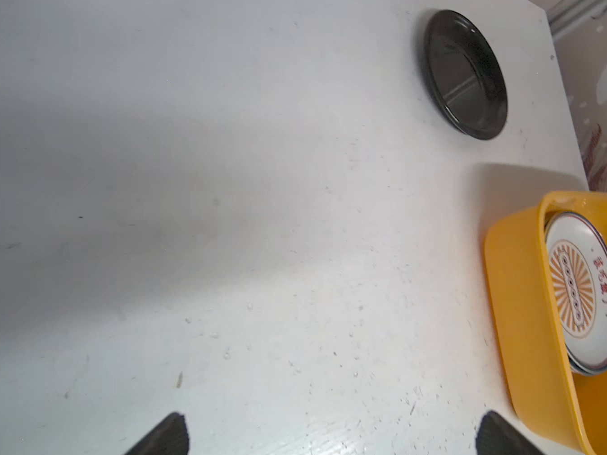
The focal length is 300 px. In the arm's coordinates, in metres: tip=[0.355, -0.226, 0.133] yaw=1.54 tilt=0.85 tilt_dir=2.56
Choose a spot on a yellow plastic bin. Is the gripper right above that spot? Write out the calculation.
Yellow plastic bin: pixel (598, 412)
Going straight down, the gripper lands at: (231, 378)
Error right in the image ≈ 0.387 m
Error up in the image ≈ -0.058 m
Image right, in the arm's axes = (cos(yaw), sin(yaw)) = (cos(1.54), sin(1.54)) = (0.031, 1.000)
Image up, in the arm's axes = (-sin(yaw), cos(yaw)) = (-1.000, 0.031)
Move = error right × image right + error up × image up = 0.387 × (0.031, 1.000) + (-0.058) × (-1.000, 0.031) = (0.070, 0.385) m
Goal = tip + move = (0.355, -0.226) + (0.070, 0.385) = (0.425, 0.159) m
Length of the move = √(0.070² + 0.385²) = 0.391 m
Lined up (within 0.02 m)? 0.391 ≥ 0.02, so no
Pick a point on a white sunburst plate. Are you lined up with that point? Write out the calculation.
White sunburst plate: pixel (580, 260)
Going straight down, the gripper lands at: (231, 378)
Error right in the image ≈ 0.427 m
Error up in the image ≈ 0.107 m
Image right, in the arm's axes = (cos(yaw), sin(yaw)) = (cos(1.54), sin(1.54)) = (0.031, 1.000)
Image up, in the arm's axes = (-sin(yaw), cos(yaw)) = (-1.000, 0.031)
Move = error right × image right + error up × image up = 0.427 × (0.031, 1.000) + 0.107 × (-1.000, 0.031) = (-0.094, 0.430) m
Goal = tip + move = (0.355, -0.226) + (-0.094, 0.430) = (0.261, 0.204) m
Length of the move = √((-0.094)² + 0.430²) = 0.440 m
Lined up (within 0.02 m)? 0.440 ≥ 0.02, so no
